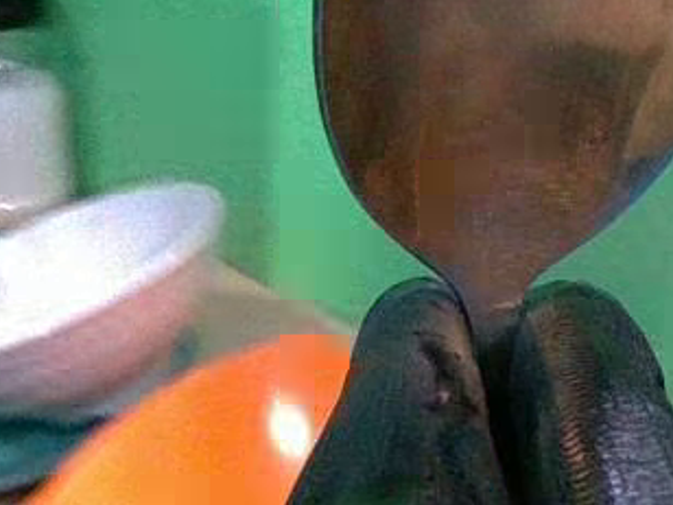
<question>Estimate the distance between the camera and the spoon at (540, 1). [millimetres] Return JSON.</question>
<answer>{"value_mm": 89}</answer>
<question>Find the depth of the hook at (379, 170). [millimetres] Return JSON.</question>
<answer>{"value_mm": null}</answer>
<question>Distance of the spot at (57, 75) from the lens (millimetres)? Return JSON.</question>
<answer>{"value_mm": 581}</answer>
